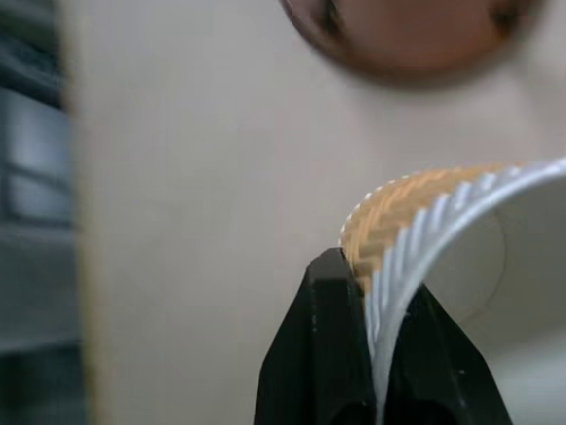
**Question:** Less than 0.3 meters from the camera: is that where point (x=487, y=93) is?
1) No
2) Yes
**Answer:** 2

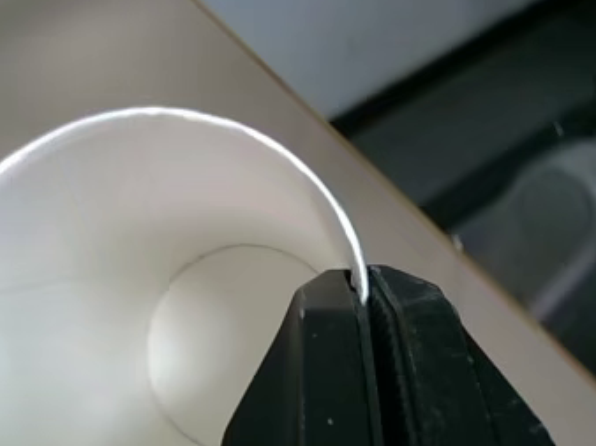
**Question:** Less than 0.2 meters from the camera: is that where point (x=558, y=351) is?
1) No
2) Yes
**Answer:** 1

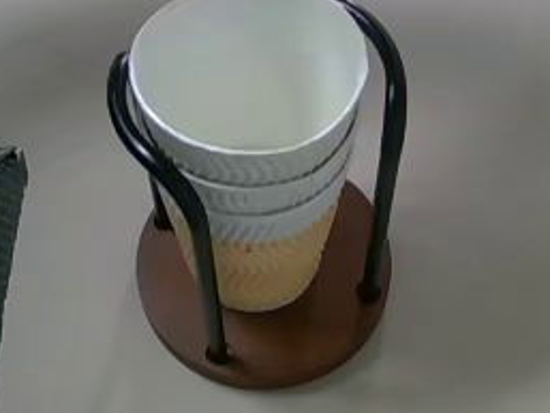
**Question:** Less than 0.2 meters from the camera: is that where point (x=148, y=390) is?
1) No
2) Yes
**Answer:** 1

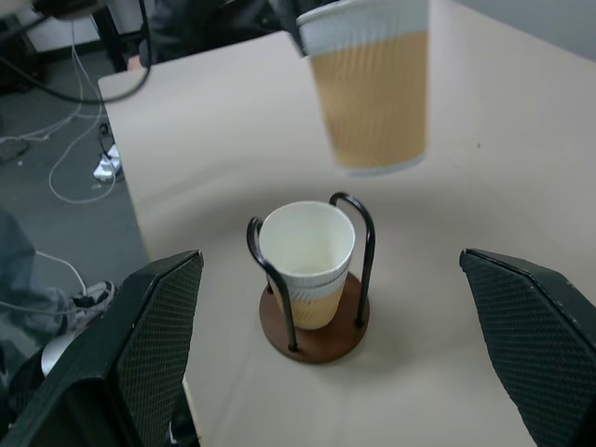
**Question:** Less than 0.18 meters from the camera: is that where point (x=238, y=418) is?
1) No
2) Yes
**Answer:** 1

